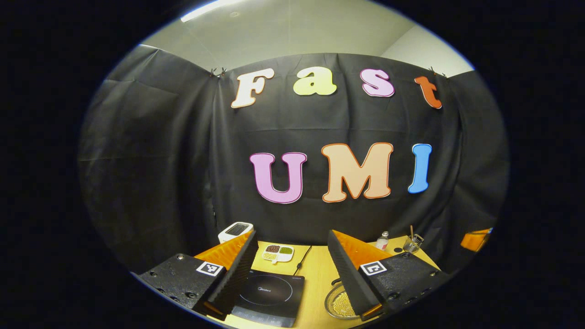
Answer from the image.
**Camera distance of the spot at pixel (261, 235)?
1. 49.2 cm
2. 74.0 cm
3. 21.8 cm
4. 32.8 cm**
2. 74.0 cm

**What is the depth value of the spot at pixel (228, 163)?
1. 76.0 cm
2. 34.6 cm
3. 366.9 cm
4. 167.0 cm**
1. 76.0 cm

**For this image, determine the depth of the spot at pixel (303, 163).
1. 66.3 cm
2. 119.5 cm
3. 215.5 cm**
1. 66.3 cm

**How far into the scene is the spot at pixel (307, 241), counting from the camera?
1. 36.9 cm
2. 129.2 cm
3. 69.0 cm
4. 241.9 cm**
3. 69.0 cm

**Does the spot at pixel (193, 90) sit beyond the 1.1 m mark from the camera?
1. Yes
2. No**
2. No

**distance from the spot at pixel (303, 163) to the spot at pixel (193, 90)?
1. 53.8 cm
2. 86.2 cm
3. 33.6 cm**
2. 86.2 cm

